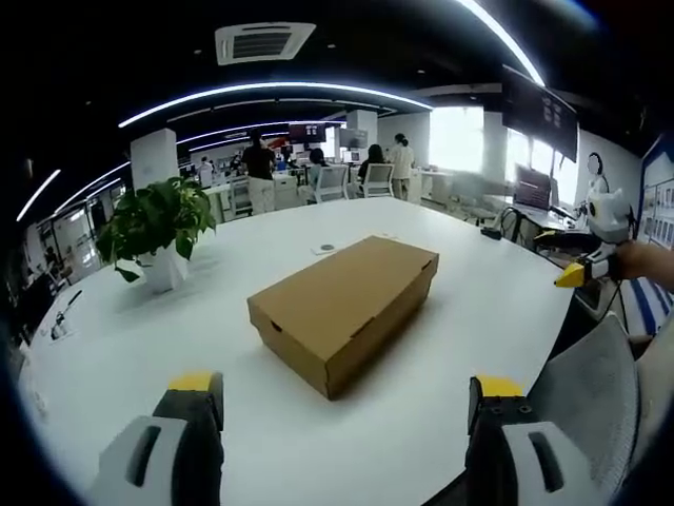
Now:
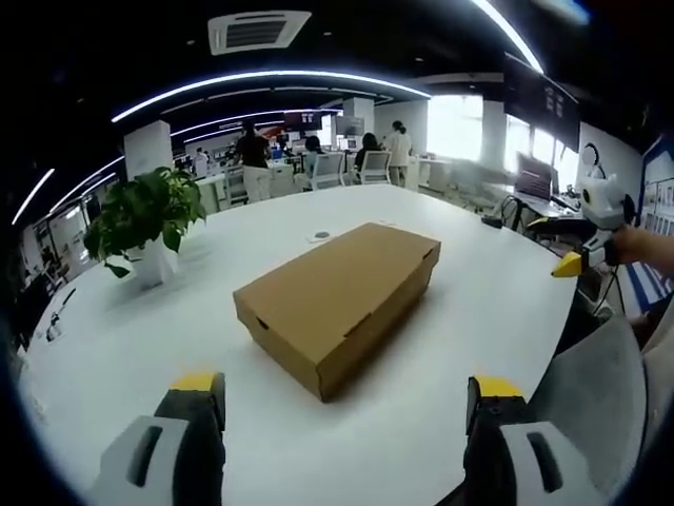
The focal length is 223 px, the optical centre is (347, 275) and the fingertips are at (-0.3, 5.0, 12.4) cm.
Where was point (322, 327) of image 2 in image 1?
[331, 329]
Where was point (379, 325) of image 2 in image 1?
[381, 330]
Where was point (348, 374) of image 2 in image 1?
[351, 376]
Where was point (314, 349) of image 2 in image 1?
[323, 347]
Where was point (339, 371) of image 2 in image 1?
[343, 372]
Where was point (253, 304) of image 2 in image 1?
[266, 309]
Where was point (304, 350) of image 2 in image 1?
[314, 349]
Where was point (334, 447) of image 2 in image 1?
[339, 442]
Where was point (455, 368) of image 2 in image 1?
[454, 371]
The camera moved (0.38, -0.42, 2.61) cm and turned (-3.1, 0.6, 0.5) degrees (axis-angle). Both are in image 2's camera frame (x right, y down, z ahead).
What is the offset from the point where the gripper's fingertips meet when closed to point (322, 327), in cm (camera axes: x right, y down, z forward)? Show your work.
In image 1: (331, 329)
Lens distortion: small
With the camera's turn undone = (331, 329) rotated by (3.1, -0.6, -0.5) degrees = (329, 317)
Disparity in y = 317 - 327 = -10 px
Pixels from centre = 317 - 275 = 42 px
Depth = (focal length * move down - pixels from centre * move ahead) / disparity = (223 * (-0.42) - 42 * 2.61) / (-10) = (-93.66 - 109.62) / (-10) = -203.28 / (-10) = 20.3 cm
Right of the camera = (x - centre x) * depth / focal length = (322 - 347) * 20.3 / 223 = -2.3 cm
Down from the camera = (y - centre y) * depth / focal length = (327 - 275) * 20.3 / 223 = 4.7 cm
Offset = (right, down, depth) - fingertips = (-2.3, 4.7, 20.3) - (-0.3, 5.0, 12.4) = (-2.0, -0.3, 7.9) cm
Is that point where the fingertips would close? no
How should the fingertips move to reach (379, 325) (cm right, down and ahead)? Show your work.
In image 1: (381, 330)
Lens distortion: small
With the camera's turn undone = (381, 330) rotated by (3.1, -0.6, -0.5) degrees = (379, 317)
Disparity in y = 317 - 325 = -8 px, too small to triangulate
Depth by eye: about 26.5 cm
Right of the camera: about 4.0 cm
Down from the camera: about 6.1 cm
Offset = (right, down, depth) - fingertips = (4.0, 6.1, 26.5) - (-0.3, 5.0, 12.4) = (4.3, 1.1, 14.1) cm
Is that point where the fingertips would close? no
